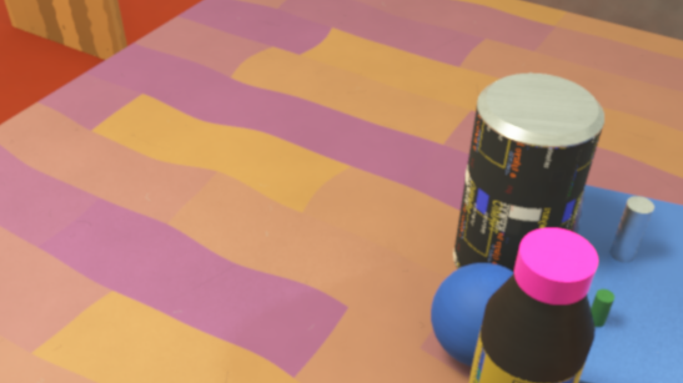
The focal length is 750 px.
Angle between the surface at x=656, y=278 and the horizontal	0 degrees
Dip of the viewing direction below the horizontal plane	40 degrees
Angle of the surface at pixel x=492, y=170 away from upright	0 degrees
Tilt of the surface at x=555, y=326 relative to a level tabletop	68 degrees
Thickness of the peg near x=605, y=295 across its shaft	1.0 centimeters
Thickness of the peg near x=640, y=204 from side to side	1.5 centimeters
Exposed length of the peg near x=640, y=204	3.9 centimeters
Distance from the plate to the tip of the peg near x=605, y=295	2.1 centimeters
